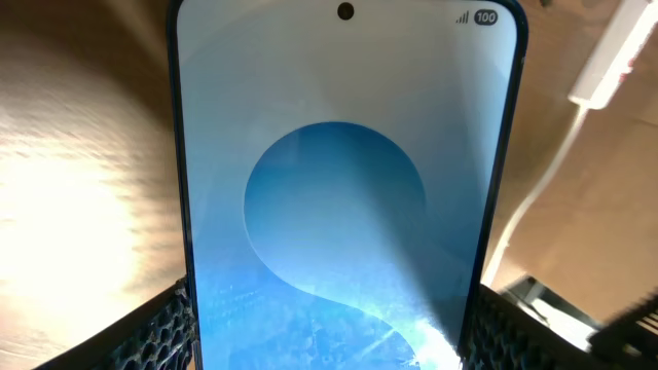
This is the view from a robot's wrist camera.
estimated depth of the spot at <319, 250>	82 mm
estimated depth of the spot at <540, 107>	340 mm
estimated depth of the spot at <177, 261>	167 mm
